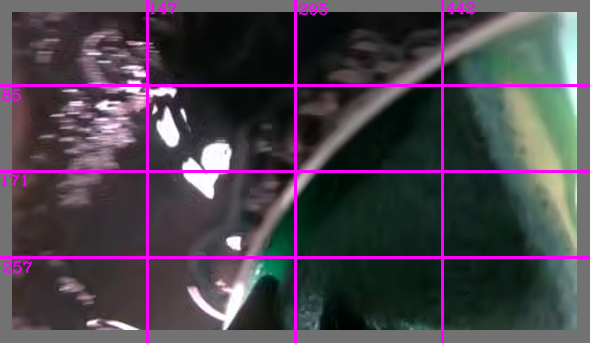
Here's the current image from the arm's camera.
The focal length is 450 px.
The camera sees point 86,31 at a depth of 0.08 metres.
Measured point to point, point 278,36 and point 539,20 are 0.05 metres apart.
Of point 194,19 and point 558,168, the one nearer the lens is point 194,19.
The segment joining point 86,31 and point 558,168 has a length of 0.11 metres.
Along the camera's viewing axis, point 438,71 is 0.09 metres out.
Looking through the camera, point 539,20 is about 0.09 metres away.
